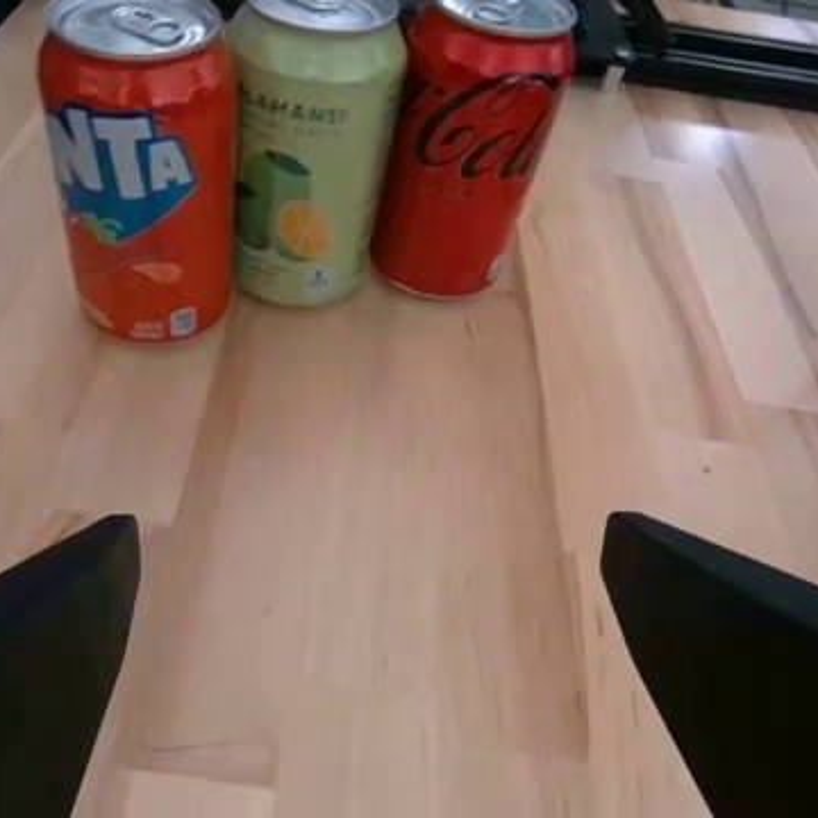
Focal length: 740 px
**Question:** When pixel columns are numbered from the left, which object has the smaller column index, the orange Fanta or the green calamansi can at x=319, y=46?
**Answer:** The orange Fanta.

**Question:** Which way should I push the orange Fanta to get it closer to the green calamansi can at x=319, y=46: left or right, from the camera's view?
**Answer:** Right.

